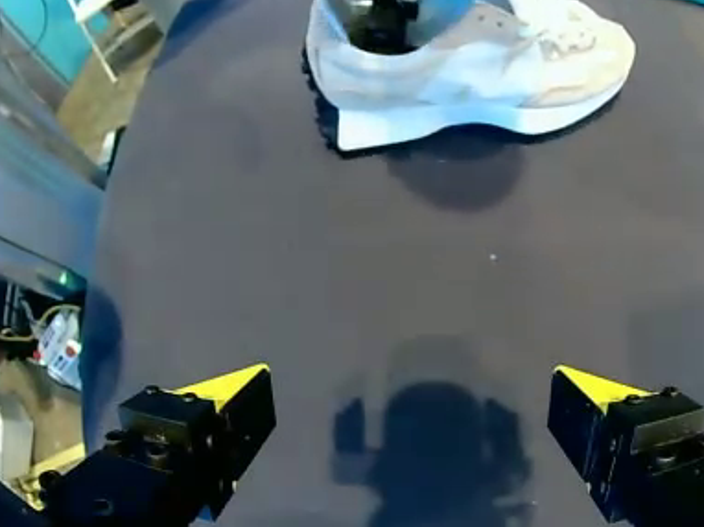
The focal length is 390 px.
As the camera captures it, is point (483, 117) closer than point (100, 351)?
Yes

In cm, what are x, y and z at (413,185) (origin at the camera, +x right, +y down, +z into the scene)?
(4.8, -6.2, 29.9)

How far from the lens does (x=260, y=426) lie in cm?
10.8

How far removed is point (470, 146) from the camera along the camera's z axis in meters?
0.298

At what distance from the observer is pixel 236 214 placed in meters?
0.327

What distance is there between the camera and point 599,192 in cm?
26.4

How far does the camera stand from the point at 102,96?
1648mm

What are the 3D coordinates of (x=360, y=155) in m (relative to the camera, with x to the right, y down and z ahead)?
(0.006, -0.090, 0.317)

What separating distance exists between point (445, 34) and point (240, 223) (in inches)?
8.67

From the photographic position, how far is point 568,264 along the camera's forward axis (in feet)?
0.841

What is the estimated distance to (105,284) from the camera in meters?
0.341

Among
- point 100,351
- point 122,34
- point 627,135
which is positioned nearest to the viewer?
point 627,135

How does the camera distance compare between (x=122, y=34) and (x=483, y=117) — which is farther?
(x=122, y=34)

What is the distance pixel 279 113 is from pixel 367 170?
11.3 cm

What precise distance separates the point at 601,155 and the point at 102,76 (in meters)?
2.413

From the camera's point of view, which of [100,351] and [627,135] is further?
[100,351]

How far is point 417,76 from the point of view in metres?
0.230

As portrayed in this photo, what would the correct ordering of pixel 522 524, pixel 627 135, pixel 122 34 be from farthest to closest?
pixel 122 34
pixel 627 135
pixel 522 524

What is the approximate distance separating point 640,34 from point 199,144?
505 millimetres

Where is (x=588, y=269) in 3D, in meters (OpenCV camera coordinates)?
(0.175, 0.008, 0.251)

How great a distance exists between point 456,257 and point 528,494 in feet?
0.613

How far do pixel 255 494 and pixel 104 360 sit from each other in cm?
19.5

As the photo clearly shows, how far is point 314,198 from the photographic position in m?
0.315
